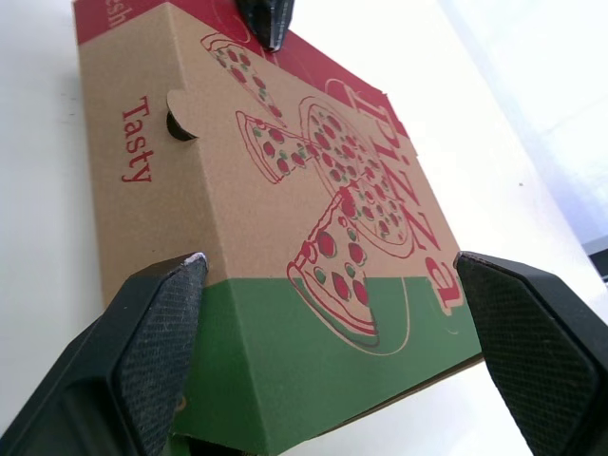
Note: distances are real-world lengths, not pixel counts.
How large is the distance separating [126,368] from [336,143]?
0.558 feet

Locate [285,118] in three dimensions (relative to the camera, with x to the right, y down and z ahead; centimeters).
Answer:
(-0.9, -5.3, 17.7)

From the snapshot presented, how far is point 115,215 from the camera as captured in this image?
11.9cm

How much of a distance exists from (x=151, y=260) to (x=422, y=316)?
0.436 ft

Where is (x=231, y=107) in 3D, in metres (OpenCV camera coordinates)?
(-0.029, -0.048, 0.146)

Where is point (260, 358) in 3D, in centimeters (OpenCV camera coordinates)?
(-1.1, 3.3, 9.6)

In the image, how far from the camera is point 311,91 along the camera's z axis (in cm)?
21.5

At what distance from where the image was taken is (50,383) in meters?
0.057

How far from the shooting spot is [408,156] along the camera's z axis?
0.955 feet

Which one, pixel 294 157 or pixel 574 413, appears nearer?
pixel 574 413

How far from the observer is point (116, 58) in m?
0.143

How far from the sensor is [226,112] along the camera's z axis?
5.53 inches

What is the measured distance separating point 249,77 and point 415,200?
0.143 m

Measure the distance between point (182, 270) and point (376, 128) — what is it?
21.8cm

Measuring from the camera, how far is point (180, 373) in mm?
80

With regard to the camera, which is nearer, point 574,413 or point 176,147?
point 574,413

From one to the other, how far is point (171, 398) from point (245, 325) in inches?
1.09

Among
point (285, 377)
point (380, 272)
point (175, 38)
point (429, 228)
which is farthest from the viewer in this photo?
point (429, 228)

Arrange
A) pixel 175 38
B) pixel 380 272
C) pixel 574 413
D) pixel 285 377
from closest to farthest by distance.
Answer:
pixel 574 413
pixel 285 377
pixel 175 38
pixel 380 272

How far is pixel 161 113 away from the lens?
0.417 ft

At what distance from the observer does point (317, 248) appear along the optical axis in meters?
0.145

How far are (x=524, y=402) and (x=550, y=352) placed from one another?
0.049 ft
